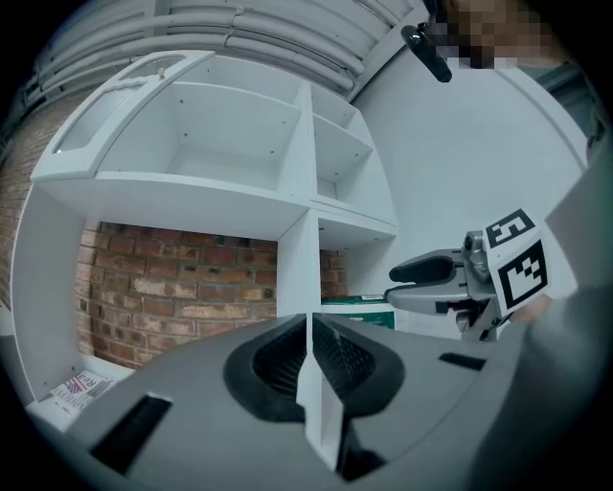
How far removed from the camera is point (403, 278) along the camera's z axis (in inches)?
8.23

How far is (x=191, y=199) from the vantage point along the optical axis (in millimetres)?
206

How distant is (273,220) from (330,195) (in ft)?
1.352

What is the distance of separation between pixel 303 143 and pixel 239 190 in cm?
22.0

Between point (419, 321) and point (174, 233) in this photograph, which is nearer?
point (419, 321)

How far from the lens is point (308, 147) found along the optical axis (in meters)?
0.293

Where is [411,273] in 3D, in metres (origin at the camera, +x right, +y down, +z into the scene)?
(0.168, 0.048, 0.203)

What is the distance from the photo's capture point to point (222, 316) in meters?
0.394

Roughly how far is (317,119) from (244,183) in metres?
0.315

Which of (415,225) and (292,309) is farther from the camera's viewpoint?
(415,225)

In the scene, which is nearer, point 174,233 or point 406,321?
point 406,321

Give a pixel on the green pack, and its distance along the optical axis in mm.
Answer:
(360, 312), 268 mm

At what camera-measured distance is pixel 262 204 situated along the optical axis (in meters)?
0.242

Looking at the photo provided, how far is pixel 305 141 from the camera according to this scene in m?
0.308

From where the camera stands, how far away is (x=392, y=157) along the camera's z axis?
474mm

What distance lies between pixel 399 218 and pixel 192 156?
74.2 cm

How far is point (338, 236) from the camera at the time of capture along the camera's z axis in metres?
0.367

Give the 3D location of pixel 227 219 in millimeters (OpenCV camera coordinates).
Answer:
(-177, -56, 292)
